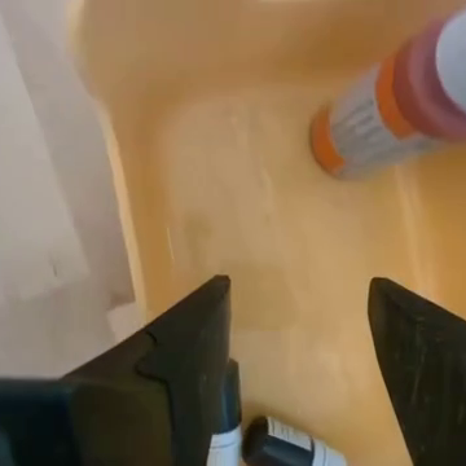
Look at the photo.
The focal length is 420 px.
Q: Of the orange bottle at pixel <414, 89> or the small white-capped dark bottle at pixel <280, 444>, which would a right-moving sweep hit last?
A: the orange bottle
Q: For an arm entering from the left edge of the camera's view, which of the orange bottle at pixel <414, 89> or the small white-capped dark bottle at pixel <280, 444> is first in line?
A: the small white-capped dark bottle
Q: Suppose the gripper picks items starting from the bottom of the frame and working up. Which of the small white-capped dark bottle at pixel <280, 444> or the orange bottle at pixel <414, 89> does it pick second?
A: the orange bottle
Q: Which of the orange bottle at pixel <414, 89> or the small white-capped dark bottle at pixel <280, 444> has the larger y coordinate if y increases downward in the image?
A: the small white-capped dark bottle
